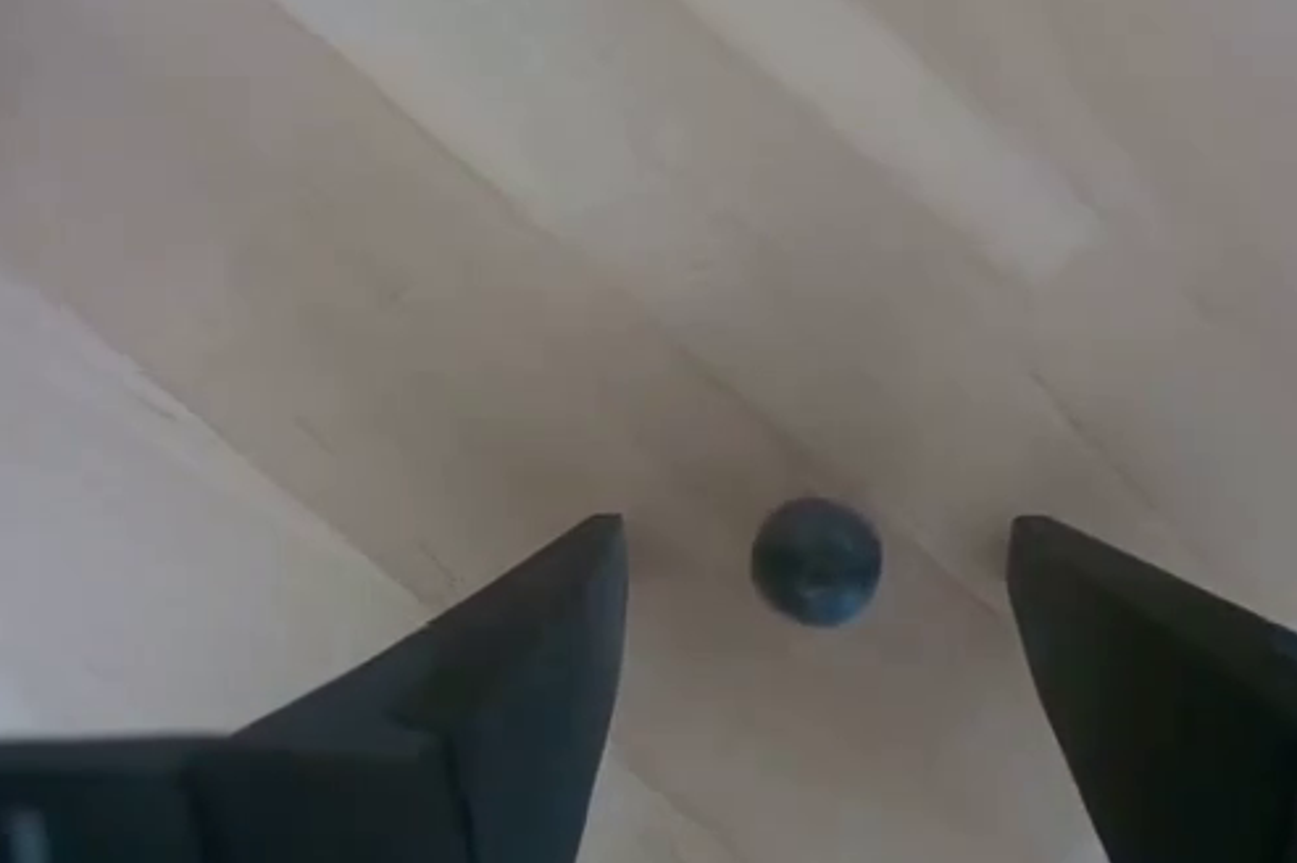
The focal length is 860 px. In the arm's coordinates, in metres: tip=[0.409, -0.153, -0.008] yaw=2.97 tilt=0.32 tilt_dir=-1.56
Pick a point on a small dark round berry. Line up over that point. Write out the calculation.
Small dark round berry: at (814, 569)
Going straight down, the gripper lands at: (837, 569)
Gap right in the image ≈ -0.003 m
Gap up in the image ≈ 0.000 m
Image right, in the arm's axes = (cos(yaw), sin(yaw)) = (cos(2.97), sin(2.97)) = (-0.985, 0.171)
Image up, in the arm's axes = (-sin(yaw), cos(yaw)) = (-0.171, -0.985)
Move = gap right · image right + gap up · image up = -0.003 · (-0.985, 0.171) + 0.000 · (-0.171, -0.985) = (0.003, -0.001) m
Target = tip + move = (0.409, -0.153) + (0.003, -0.001) = (0.412, -0.154) m
Length of the move = √(0.003² + (-0.001)²) = 0.003 m
Already lined up (within 0.02 m)? 0.003 < 0.02, so yes
